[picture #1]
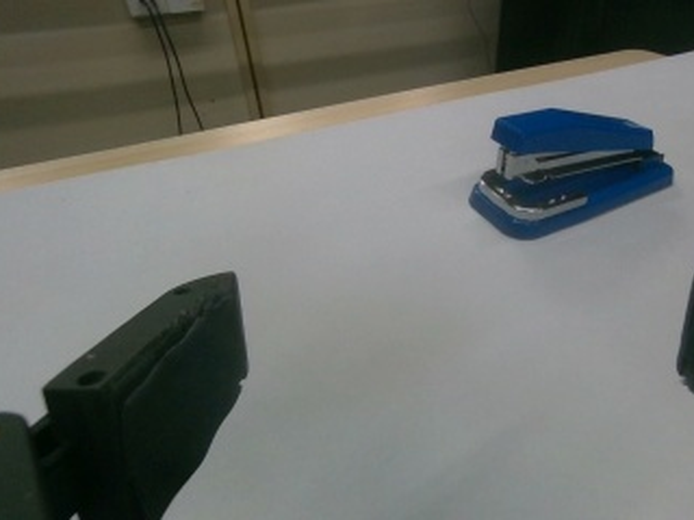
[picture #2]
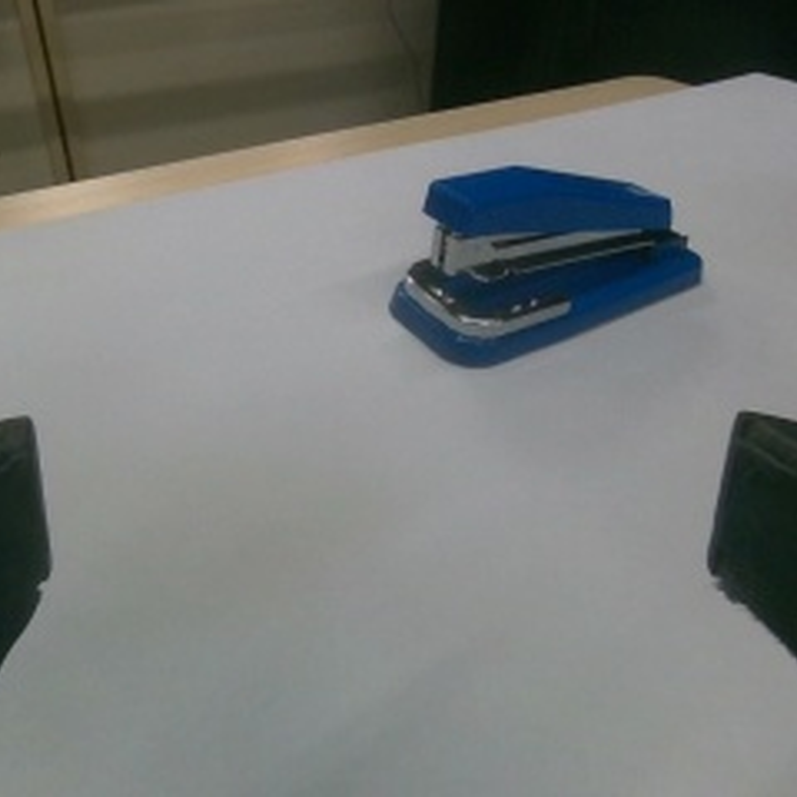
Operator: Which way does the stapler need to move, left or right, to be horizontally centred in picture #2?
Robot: Left.
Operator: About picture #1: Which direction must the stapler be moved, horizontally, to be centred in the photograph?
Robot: Left.
